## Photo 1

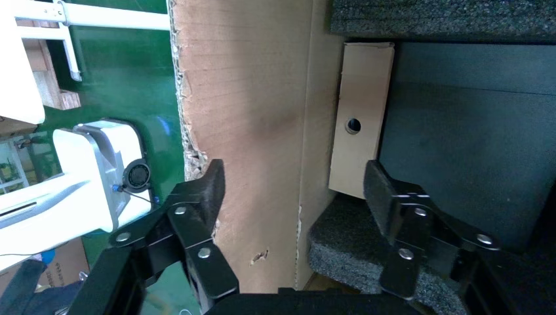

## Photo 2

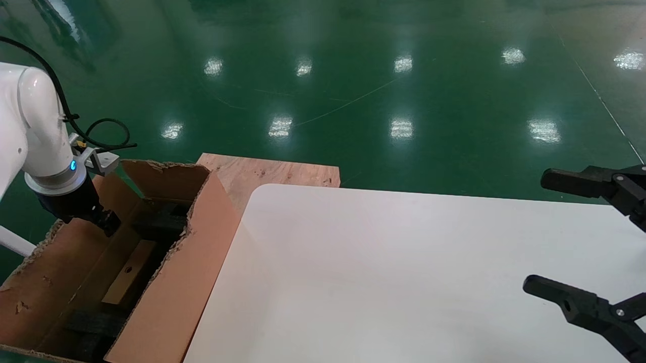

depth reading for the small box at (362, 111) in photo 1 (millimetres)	316
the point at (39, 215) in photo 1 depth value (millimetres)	1350
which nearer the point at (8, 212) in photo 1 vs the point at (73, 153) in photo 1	point at (8, 212) in photo 1
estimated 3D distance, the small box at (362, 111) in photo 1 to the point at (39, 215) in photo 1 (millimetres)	1643
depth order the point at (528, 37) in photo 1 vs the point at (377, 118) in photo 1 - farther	point at (377, 118) in photo 1
